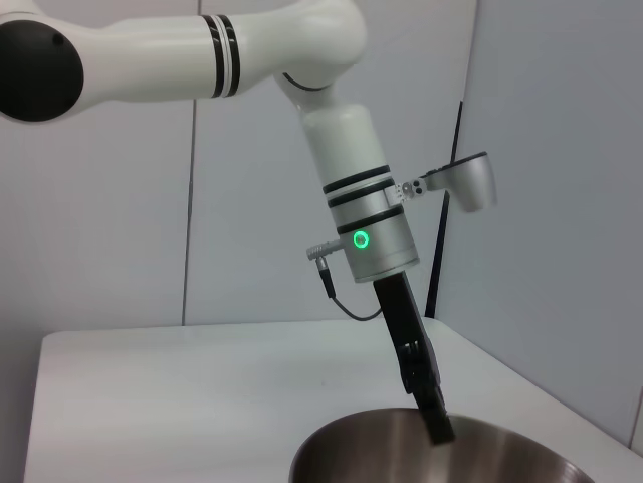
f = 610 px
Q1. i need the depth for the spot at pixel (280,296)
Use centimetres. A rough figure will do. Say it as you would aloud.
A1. ninety-one centimetres

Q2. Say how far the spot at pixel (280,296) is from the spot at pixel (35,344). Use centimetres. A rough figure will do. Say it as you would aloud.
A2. thirty-three centimetres

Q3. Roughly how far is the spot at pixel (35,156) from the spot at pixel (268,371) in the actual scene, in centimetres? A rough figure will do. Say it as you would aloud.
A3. thirty-eight centimetres

